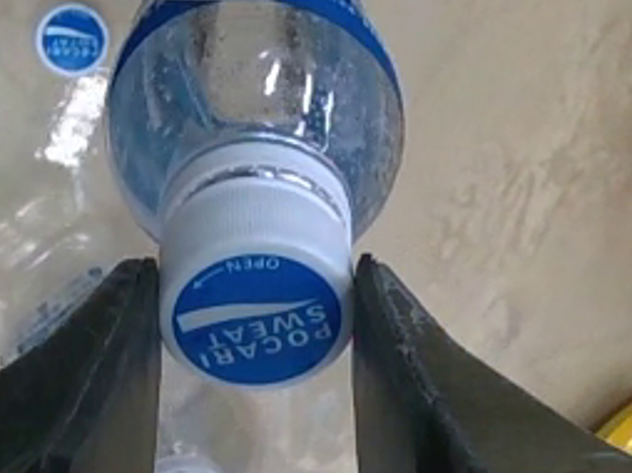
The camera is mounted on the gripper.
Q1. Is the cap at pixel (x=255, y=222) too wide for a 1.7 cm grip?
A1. yes

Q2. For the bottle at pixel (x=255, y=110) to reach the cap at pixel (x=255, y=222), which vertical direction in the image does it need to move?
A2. down

